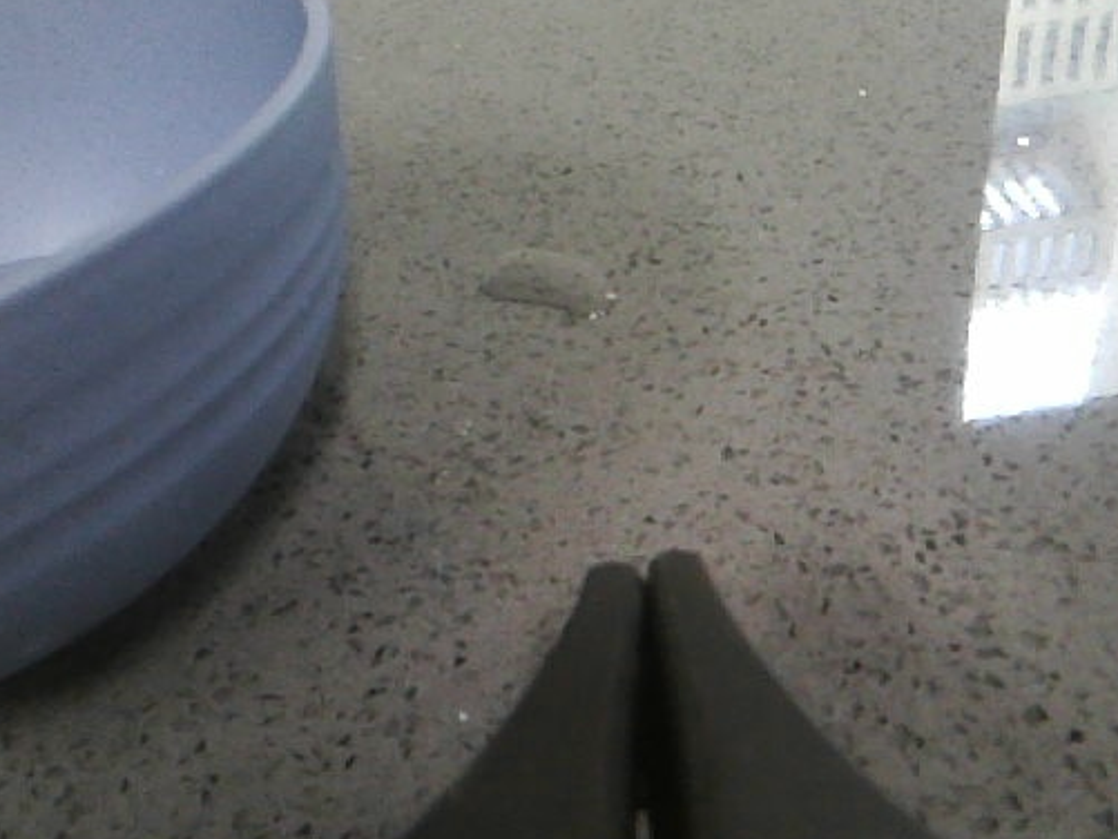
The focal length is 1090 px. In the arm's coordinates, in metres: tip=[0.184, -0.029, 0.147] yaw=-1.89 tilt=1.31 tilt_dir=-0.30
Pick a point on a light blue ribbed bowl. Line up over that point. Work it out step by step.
Light blue ribbed bowl: at (83, 277)
Spot straight below the gripper: (687, 801)
Offset right in the image ≈ -0.050 m
Offset up in the image ≈ 0.014 m
Image right, in the arm's axes = (cos(yaw), sin(yaw)) = (cos(-1.89), sin(-1.89)) = (-0.314, -0.949)
Image up, in the arm's axes = (-sin(yaw), cos(yaw)) = (0.949, -0.314)
Move = offset right × image right + offset up × image up = -0.050 × (-0.314, -0.949) + 0.014 × (0.949, -0.314) = (0.029, 0.043) m
New position = tip + move = (0.184, -0.029) + (0.029, 0.043) = (0.213, 0.014) m
Length of the move = √(0.029² + 0.043²) = 0.052 m
Lined up to begin with (within 0.02 m)? 0.052 ≥ 0.02, so no
